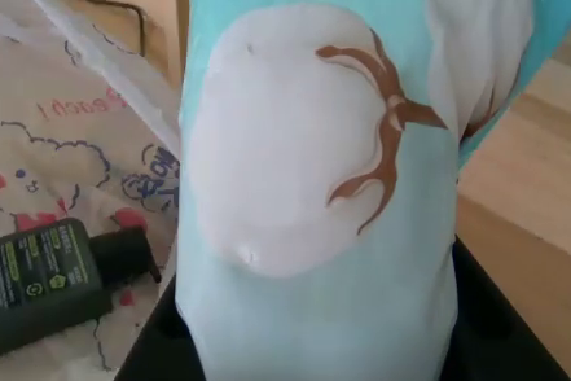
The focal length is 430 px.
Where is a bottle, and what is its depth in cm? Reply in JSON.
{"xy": [8, 300], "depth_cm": 23.8}
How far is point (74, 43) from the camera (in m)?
0.25
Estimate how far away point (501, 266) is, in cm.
35.5
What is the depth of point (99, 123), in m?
0.33
